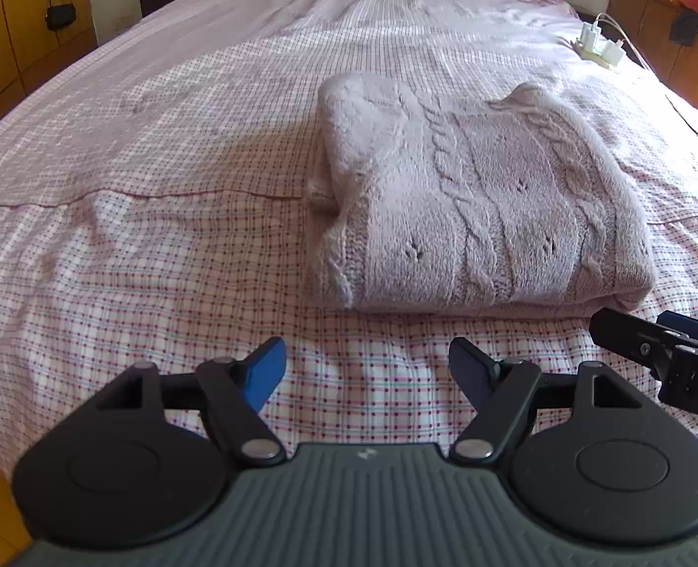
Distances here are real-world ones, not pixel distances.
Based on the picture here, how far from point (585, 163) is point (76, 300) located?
33.6 cm

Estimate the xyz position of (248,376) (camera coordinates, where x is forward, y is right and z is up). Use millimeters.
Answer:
(98, -28, -26)

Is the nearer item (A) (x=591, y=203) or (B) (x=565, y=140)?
(A) (x=591, y=203)

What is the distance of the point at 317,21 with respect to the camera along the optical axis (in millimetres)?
570

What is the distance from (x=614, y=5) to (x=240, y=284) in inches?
108.76

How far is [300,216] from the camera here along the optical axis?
9.15 inches

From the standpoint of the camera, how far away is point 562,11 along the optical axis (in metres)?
1.040

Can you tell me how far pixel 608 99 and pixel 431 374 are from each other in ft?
1.774

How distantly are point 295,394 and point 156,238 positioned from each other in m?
0.138

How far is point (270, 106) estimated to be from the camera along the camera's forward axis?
0.333m

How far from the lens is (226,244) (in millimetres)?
222

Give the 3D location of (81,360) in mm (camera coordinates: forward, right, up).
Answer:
(167, -154, -47)

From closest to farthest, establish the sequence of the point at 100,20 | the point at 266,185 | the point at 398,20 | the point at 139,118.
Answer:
1. the point at 266,185
2. the point at 139,118
3. the point at 398,20
4. the point at 100,20

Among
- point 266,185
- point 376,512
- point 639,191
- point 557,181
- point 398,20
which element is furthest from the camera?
point 398,20

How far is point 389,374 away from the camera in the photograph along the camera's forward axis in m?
0.181

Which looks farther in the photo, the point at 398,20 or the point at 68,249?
the point at 398,20

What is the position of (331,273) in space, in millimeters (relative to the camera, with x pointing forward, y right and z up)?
(148, -7, 4)

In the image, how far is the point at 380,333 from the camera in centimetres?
19.3

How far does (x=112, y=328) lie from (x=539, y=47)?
0.845 m

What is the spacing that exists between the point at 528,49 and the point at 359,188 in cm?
64.5

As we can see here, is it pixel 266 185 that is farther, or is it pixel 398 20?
pixel 398 20

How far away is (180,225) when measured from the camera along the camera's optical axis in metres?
0.229

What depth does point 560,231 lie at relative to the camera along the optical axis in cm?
16.7
